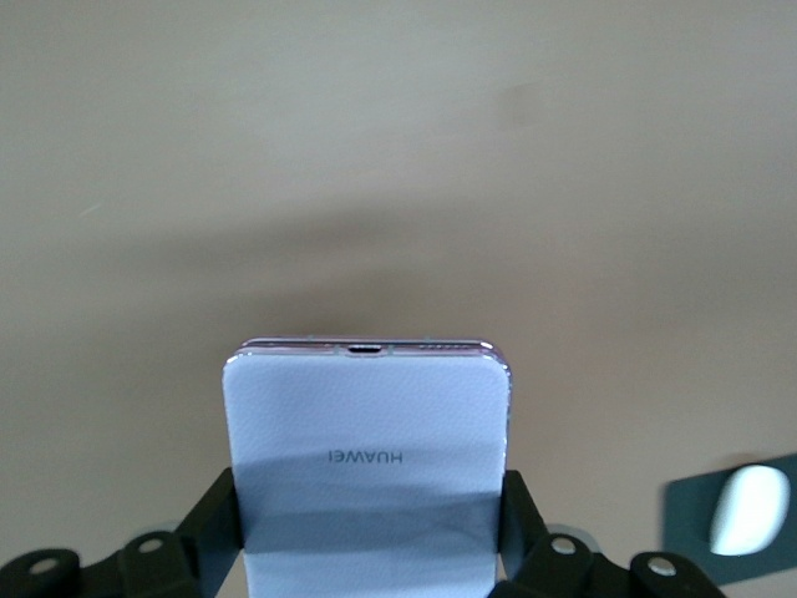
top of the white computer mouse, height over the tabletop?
0.8 inches
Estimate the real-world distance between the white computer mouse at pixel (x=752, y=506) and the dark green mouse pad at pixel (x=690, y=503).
2.3 inches
